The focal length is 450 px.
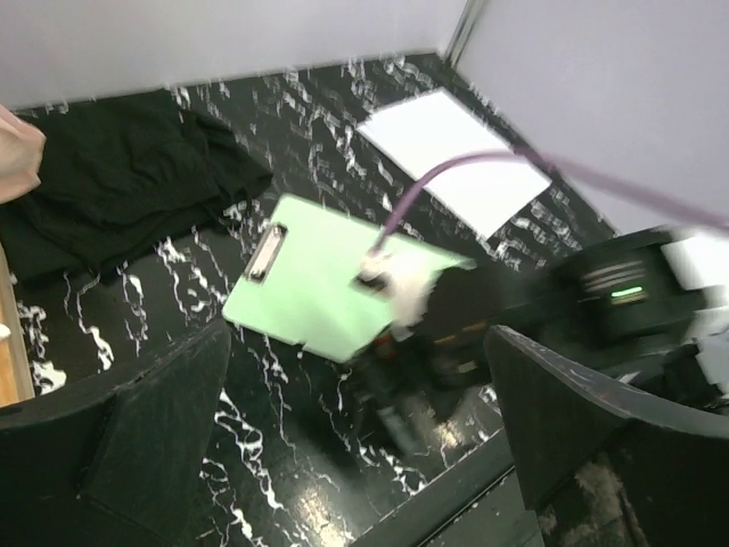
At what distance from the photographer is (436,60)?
0.967 m

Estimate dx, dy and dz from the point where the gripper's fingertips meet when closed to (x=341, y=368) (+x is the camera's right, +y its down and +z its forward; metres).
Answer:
(-0.028, 0.088, 0.378)

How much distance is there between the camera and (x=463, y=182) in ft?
2.506

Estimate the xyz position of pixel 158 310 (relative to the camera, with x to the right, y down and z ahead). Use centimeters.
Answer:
(-23.9, 3.8, 50.8)

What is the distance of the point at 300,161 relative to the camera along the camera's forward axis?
69.4cm

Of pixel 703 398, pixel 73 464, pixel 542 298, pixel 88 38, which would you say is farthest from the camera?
pixel 88 38

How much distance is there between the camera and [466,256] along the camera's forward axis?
0.673 metres

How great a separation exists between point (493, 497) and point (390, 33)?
33.04 inches

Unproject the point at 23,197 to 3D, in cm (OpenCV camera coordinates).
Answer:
(-40.2, -9.4, 51.4)

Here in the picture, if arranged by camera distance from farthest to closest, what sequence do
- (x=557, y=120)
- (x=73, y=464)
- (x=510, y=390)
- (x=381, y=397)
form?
(x=557, y=120) → (x=381, y=397) → (x=510, y=390) → (x=73, y=464)

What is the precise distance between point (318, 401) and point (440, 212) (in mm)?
366

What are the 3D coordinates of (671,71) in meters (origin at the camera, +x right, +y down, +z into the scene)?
(0.484, -0.327, 0.696)

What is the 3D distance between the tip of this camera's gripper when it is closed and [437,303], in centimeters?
16.1

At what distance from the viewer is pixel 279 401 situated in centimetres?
48.8

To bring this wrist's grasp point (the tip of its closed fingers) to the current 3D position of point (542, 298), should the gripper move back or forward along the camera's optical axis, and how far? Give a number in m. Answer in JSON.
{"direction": "forward", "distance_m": 0.112}

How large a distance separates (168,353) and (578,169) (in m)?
0.892

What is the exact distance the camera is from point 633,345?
27.3 centimetres

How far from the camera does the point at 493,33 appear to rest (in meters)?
0.919

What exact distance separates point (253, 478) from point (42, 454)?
422 millimetres

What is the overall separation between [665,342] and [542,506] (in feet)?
0.703

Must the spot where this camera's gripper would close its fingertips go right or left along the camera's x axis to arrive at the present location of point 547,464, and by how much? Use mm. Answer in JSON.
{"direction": "right", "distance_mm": 44}

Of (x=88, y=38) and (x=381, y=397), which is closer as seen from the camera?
(x=381, y=397)

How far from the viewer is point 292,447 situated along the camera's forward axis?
0.465m

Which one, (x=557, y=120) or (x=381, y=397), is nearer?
(x=381, y=397)

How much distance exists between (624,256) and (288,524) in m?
0.378

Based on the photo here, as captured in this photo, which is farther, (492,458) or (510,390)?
(492,458)

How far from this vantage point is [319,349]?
1.744 feet
